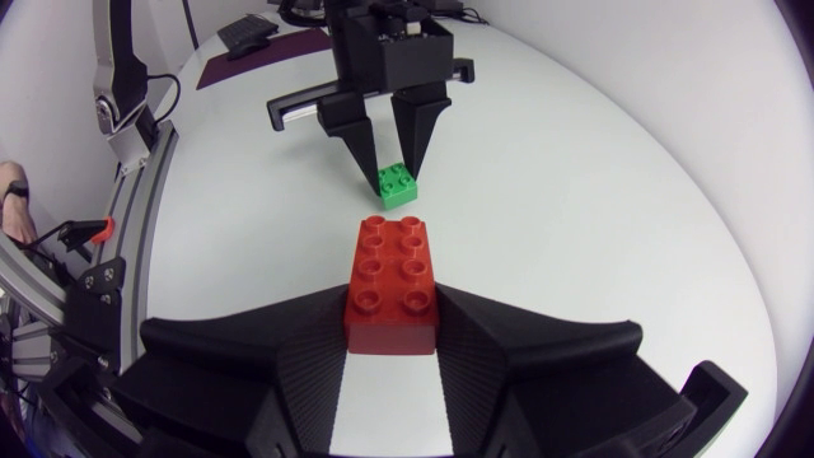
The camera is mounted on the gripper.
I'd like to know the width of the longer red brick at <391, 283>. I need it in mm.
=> Something like 32 mm.
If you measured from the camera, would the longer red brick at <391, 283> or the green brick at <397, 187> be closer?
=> Should be the longer red brick.
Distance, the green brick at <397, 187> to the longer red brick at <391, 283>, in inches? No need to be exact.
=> Somewhere around 6 in.
